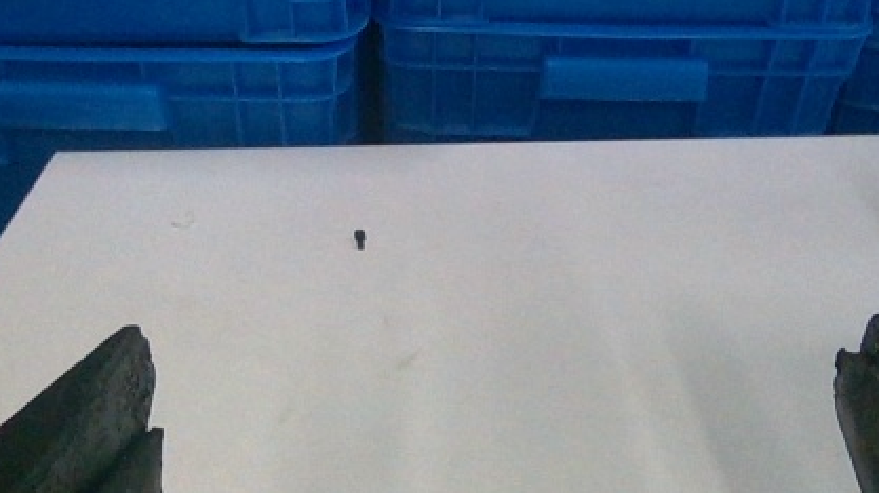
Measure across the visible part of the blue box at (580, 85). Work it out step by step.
Physical size: about 29.1 cm
Opposite edges: (384, 84), (837, 87)
Size in pixels = sqrt((837 - 384)^2 + (87 - 84)^2) = 453 px
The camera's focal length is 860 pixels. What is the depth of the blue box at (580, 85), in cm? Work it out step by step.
Depth = focal length * physical size / size in pixels = 860 * 29.1 / 453 = 55.2 cm
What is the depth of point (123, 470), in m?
0.09
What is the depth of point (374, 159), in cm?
49.2
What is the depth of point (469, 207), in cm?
45.2
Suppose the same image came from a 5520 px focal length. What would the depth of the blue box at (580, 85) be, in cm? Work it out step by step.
Depth = focal length * physical size / size in pixels = 5520 * 29.1 / 453 = 354.6 cm
